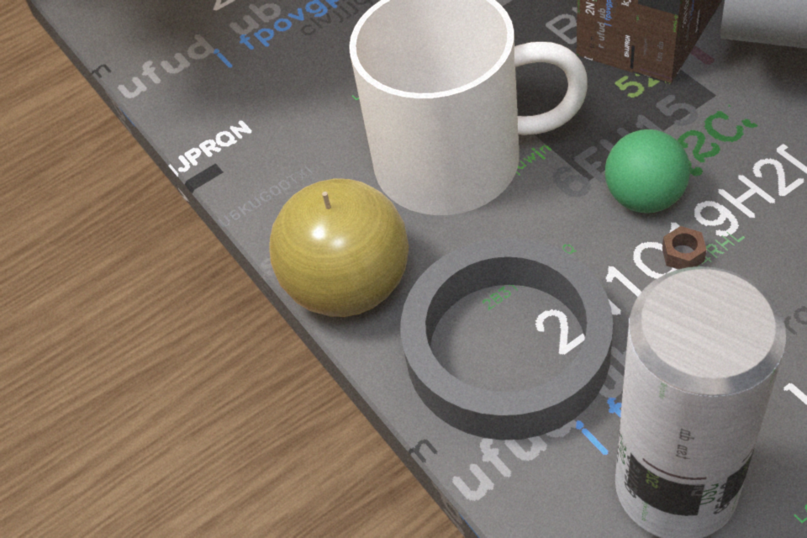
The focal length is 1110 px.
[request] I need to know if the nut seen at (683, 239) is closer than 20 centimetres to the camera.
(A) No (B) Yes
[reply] (A)
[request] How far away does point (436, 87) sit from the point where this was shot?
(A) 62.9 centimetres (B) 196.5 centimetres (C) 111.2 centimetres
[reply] (A)
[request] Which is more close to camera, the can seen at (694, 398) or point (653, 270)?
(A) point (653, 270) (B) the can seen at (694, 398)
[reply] (B)
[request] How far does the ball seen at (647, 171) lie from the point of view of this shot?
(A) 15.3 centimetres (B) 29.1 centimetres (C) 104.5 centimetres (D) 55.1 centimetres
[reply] (D)
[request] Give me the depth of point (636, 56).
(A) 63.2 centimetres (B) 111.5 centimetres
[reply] (A)
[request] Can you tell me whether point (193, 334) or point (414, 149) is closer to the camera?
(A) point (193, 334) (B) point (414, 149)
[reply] (B)
